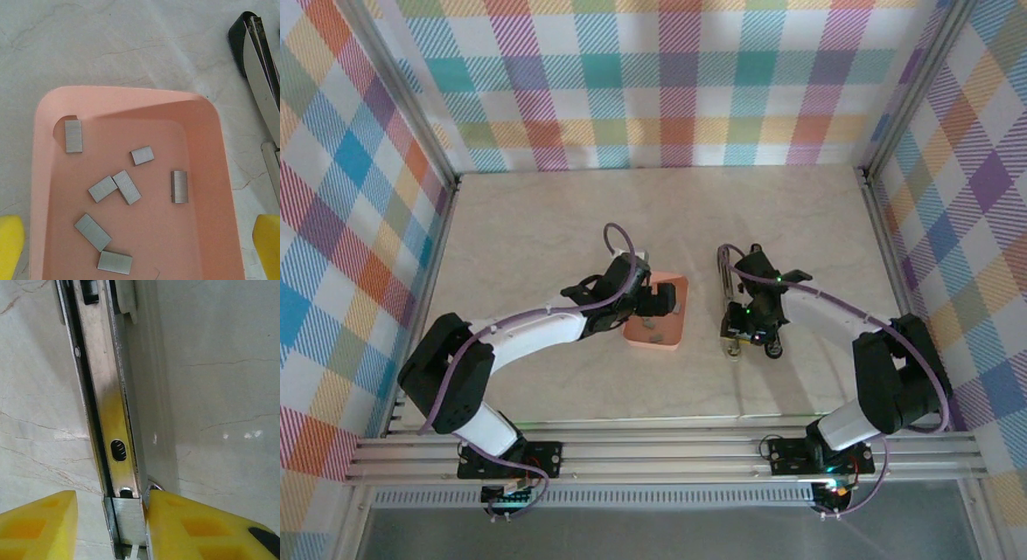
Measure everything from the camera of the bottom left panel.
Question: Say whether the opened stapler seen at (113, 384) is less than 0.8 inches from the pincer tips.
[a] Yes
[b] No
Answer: b

